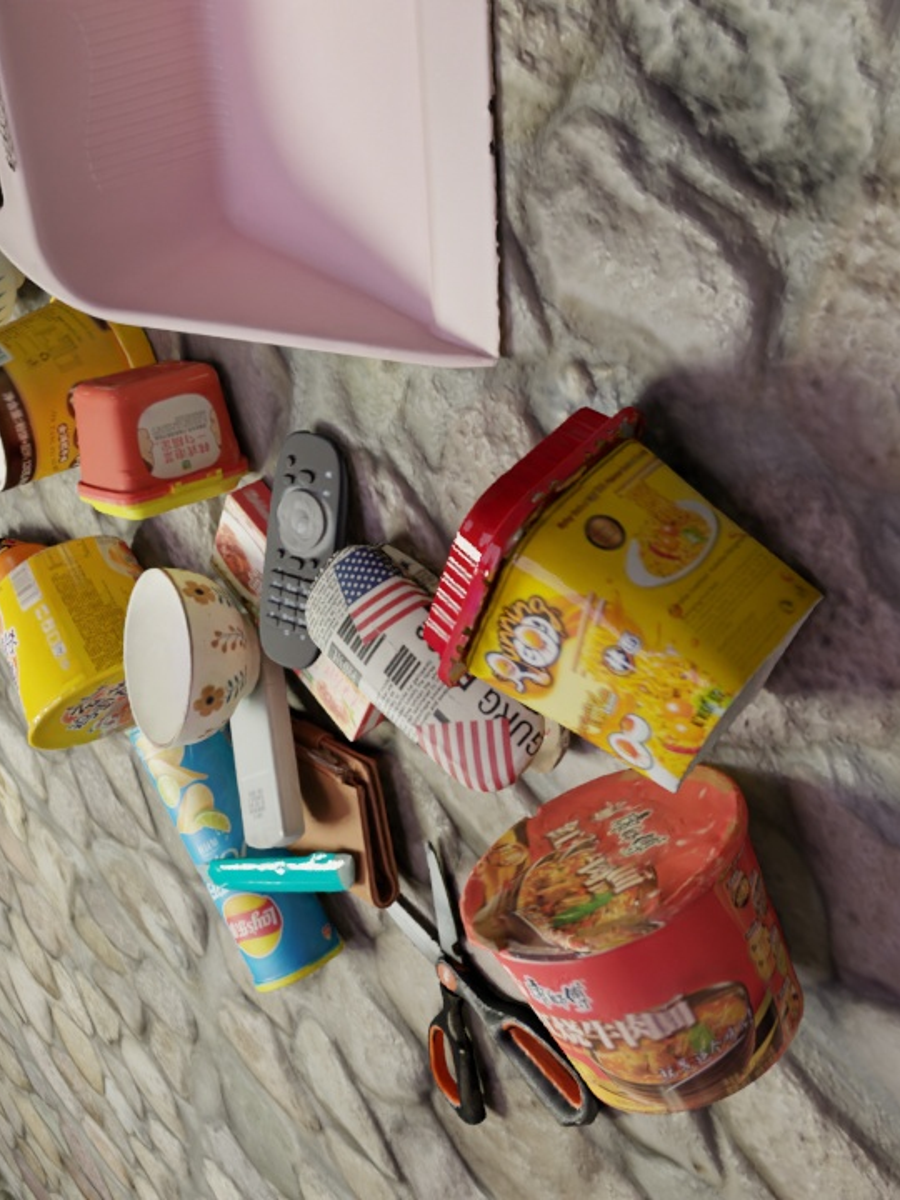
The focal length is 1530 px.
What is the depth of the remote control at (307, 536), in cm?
86.4
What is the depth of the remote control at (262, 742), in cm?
98.4
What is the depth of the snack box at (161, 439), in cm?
91.3
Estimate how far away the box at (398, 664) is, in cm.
78.9
